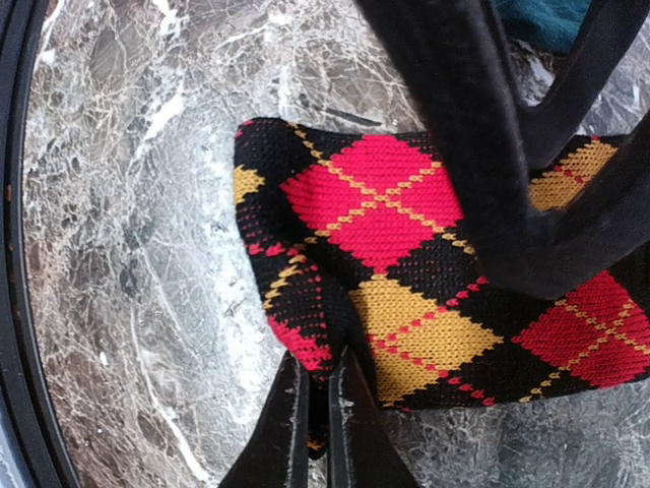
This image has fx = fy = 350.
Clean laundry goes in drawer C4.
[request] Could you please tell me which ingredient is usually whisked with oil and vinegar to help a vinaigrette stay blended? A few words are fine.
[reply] Usually mustard
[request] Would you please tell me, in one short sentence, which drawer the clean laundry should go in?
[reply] The clean laundry should go in drawer C4.
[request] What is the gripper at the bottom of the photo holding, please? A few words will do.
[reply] A black, red and yellow argyle sock
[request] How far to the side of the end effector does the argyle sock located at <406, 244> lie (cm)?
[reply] Right: 2.2 centimetres.
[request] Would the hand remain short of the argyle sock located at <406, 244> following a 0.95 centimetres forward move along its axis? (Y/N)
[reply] Y.
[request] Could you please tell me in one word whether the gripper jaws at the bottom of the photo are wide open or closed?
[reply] Closed
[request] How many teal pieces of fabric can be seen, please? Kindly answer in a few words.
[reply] Just one
